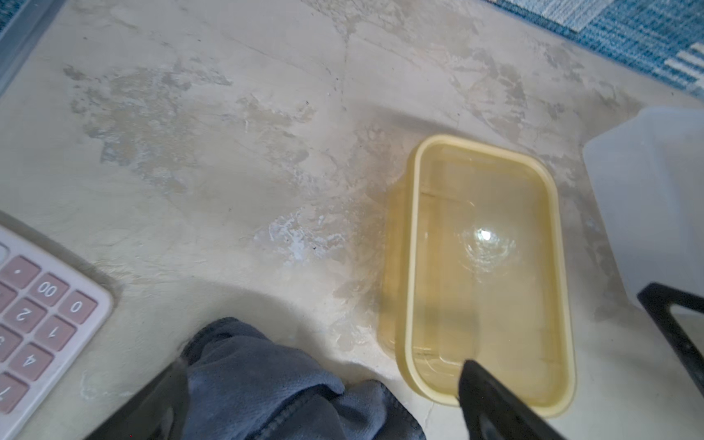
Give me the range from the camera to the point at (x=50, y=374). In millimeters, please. 151 mm
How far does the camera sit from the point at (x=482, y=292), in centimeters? 27.1 cm
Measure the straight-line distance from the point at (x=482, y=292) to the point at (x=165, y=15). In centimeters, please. 38.8 cm
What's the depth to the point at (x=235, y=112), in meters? 0.242 m
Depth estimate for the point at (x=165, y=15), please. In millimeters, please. 244 mm
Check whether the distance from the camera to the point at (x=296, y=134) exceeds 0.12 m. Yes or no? Yes
